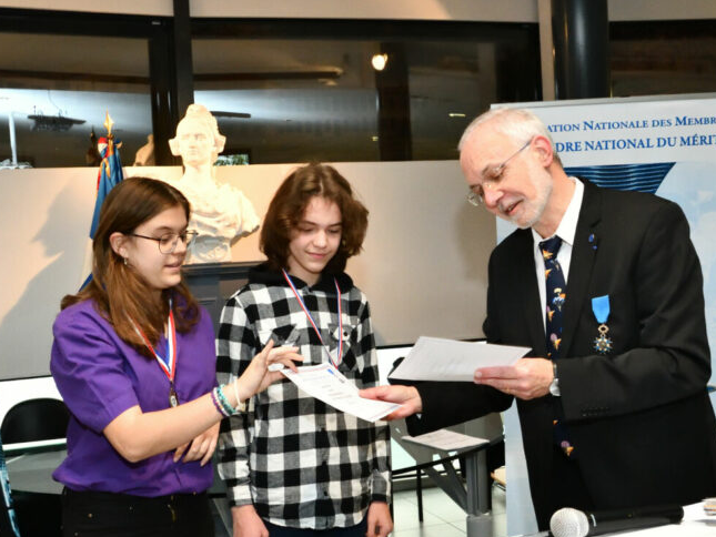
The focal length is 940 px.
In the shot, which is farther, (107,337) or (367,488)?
(367,488)

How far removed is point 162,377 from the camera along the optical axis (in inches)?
82.6

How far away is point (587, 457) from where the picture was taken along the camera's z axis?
6.71 feet

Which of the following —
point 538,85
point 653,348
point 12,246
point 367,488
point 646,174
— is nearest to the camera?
point 653,348

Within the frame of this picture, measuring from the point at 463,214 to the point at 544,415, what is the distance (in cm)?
425

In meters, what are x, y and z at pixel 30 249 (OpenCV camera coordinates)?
(-1.89, -0.11, 5.37)

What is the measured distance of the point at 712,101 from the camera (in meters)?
4.28

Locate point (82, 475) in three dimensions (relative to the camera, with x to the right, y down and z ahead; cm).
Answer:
(-61, 46, 204)

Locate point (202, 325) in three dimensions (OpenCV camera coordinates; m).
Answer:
(-0.37, 0.14, 2.23)

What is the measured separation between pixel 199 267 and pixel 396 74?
2.13 metres

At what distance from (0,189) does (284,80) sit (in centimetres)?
188

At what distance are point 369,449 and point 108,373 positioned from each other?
0.73m

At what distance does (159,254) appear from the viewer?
2116 mm

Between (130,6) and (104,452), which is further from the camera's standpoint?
(130,6)

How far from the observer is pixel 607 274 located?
2.08 metres

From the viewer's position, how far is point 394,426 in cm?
407

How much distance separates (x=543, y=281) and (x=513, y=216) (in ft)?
0.55

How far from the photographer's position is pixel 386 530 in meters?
2.42

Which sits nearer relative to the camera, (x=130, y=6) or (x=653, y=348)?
(x=653, y=348)

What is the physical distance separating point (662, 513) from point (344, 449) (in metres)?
0.86

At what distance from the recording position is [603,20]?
528cm

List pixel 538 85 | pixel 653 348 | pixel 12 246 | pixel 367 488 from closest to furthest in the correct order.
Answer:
pixel 653 348 → pixel 367 488 → pixel 12 246 → pixel 538 85

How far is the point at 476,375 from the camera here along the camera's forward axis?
199 centimetres
